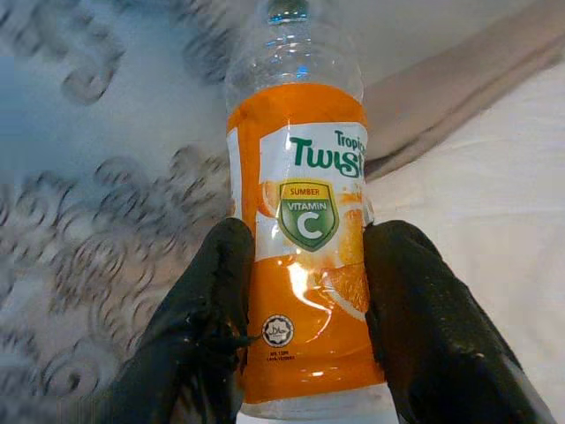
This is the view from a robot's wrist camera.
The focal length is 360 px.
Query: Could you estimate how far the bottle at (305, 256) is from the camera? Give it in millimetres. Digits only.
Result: 97
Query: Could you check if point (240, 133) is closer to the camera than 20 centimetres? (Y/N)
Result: Y.
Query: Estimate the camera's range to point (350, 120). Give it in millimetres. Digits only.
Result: 119
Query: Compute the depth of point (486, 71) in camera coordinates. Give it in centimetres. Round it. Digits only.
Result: 49
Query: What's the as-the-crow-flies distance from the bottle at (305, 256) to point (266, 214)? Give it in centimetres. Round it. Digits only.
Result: 2
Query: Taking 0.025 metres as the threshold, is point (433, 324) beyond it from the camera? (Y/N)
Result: Y.
